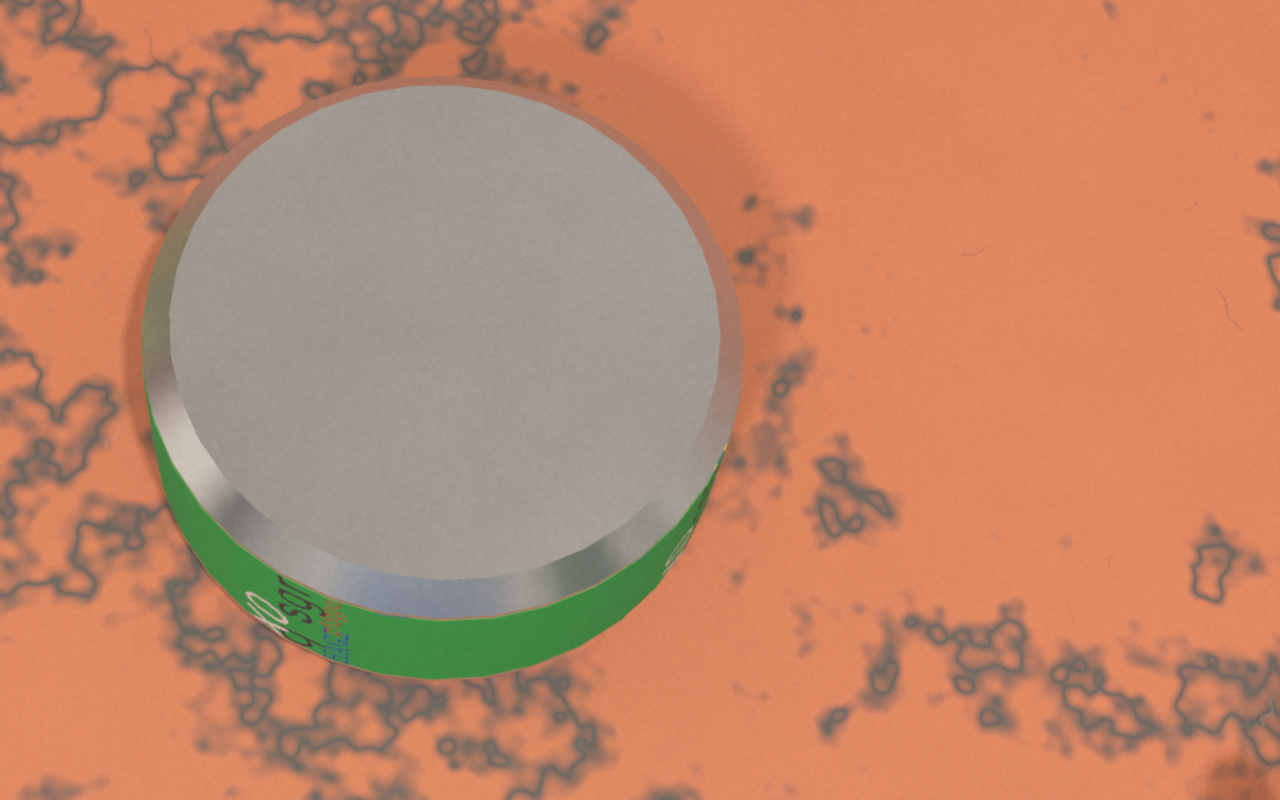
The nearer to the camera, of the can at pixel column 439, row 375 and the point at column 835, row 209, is the can at pixel column 439, row 375.
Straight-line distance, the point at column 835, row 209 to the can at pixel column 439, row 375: 8.8 centimeters.
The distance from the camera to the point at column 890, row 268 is 41.0 centimeters.
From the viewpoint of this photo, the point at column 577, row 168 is 37.1 centimeters away.
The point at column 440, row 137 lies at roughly 37.0 centimeters from the camera.
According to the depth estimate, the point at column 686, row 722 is 37.5 centimeters from the camera.
